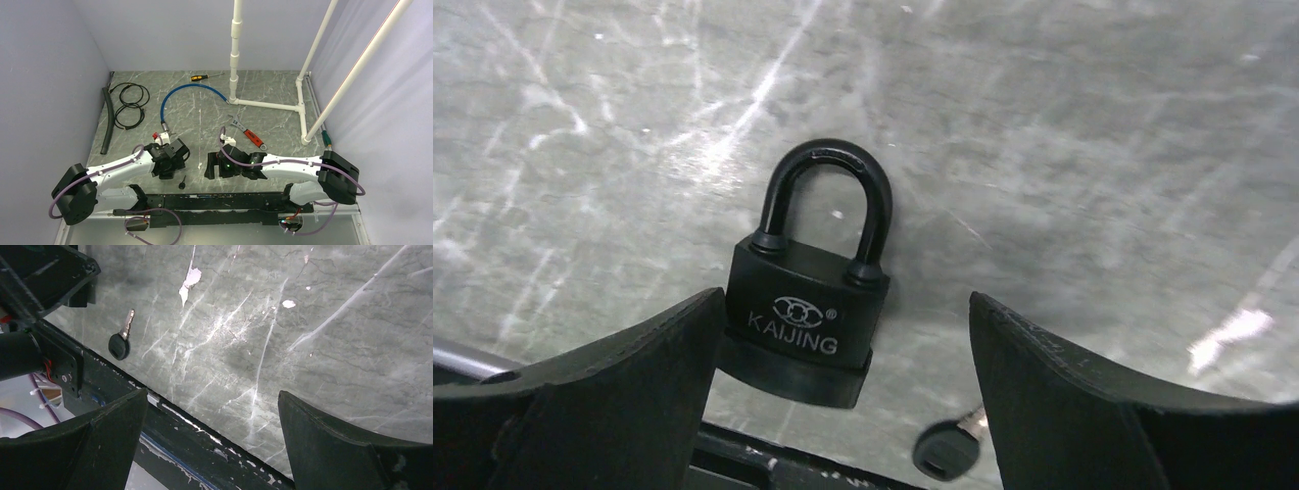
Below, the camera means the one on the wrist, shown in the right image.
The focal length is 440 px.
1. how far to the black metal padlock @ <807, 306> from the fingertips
1.6cm.
